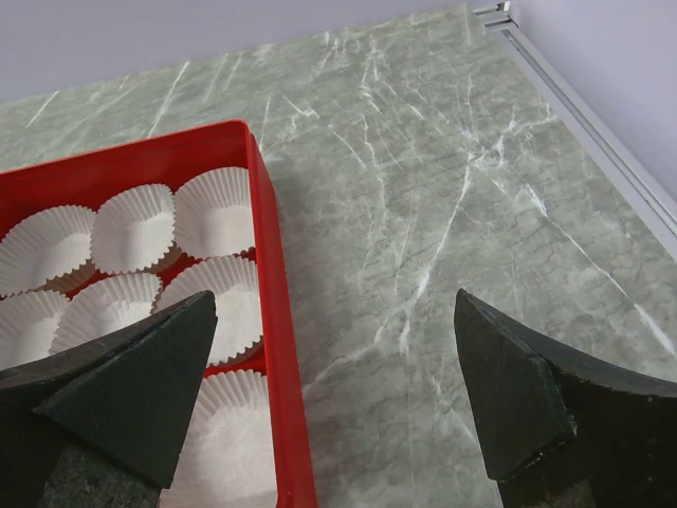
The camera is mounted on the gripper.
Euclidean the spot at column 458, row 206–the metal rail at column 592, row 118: 16.8 cm.
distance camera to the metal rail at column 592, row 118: 36.0 cm.
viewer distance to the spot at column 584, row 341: 23.7 cm.
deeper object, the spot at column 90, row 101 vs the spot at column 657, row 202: The spot at column 90, row 101.
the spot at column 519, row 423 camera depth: 9.1 cm.
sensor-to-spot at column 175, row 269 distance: 28.6 cm.
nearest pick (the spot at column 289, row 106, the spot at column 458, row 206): The spot at column 458, row 206.
